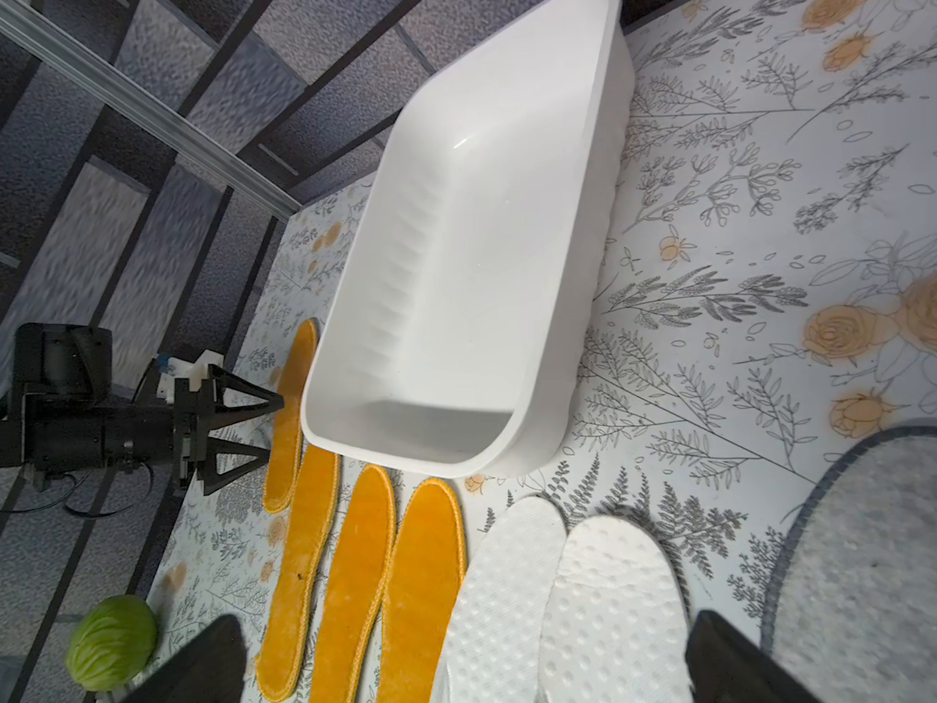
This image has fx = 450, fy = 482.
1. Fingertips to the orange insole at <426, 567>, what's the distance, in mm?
242 mm.
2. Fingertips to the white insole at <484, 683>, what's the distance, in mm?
205 mm.
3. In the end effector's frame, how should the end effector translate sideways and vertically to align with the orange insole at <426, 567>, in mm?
Left 27 mm, down 168 mm.
